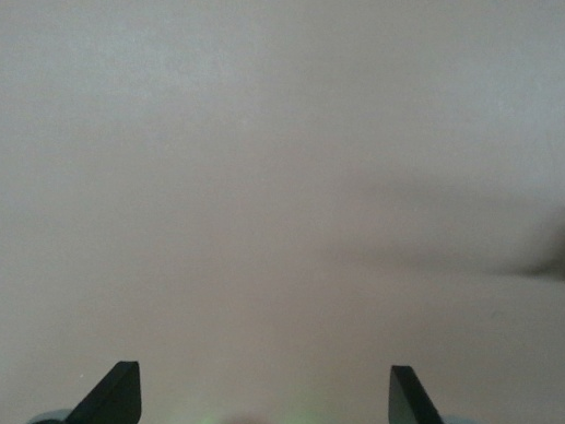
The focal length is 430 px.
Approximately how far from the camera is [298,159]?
24.05 inches

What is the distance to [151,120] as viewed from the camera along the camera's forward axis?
0.607m

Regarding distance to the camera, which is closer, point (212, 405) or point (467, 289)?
point (467, 289)

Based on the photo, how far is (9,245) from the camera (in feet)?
2.130

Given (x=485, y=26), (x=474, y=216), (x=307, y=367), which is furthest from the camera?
(x=307, y=367)

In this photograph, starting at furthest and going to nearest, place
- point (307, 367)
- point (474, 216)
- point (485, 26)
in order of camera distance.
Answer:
point (307, 367) > point (474, 216) > point (485, 26)

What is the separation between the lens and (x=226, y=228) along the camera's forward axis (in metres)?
0.632

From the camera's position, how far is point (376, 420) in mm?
688

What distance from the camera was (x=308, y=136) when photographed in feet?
1.983

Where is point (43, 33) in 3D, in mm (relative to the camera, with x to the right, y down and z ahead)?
(-326, -243, 591)

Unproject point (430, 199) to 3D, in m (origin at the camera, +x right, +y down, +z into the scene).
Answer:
(0.216, -0.018, 0.618)

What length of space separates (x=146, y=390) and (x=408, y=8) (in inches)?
27.55

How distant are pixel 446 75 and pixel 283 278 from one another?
14.57 inches

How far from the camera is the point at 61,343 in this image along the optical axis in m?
0.679

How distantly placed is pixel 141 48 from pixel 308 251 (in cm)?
36.8

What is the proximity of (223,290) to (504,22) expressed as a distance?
547 millimetres

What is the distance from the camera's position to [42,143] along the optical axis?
0.618 m

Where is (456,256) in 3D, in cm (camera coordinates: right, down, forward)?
(26.4, 6.7, 63.3)

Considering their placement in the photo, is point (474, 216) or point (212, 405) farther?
point (212, 405)

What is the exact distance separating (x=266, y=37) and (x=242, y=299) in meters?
0.380

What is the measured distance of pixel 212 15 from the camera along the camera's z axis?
1.900ft

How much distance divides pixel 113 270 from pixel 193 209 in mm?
162
